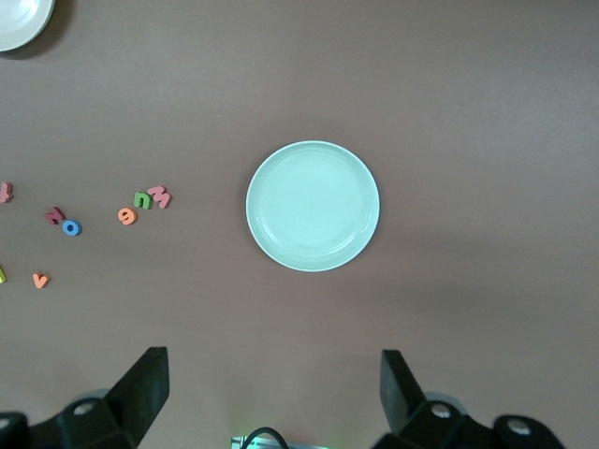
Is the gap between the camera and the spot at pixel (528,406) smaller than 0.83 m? Yes.
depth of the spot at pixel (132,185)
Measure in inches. 22.2
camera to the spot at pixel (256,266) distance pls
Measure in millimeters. 590
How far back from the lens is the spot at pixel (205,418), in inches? 26.2
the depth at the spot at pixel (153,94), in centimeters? 52.8
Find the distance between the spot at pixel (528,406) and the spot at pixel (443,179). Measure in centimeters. 44.4
